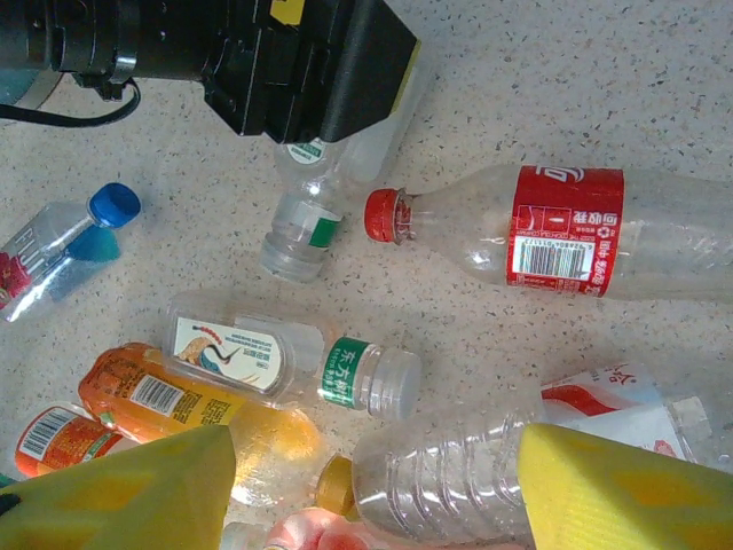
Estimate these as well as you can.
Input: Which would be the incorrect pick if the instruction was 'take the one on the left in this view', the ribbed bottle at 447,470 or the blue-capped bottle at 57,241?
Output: the ribbed bottle
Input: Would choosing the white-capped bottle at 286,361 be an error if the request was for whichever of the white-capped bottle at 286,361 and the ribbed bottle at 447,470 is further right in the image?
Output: yes
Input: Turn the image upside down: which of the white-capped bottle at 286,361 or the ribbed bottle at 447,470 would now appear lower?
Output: the white-capped bottle
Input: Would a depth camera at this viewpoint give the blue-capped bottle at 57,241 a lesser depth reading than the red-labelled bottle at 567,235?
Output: no
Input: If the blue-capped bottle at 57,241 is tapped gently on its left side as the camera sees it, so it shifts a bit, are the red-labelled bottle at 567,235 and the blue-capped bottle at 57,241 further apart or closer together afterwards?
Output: closer together
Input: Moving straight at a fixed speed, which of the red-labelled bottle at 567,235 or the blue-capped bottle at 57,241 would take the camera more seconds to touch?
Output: the blue-capped bottle
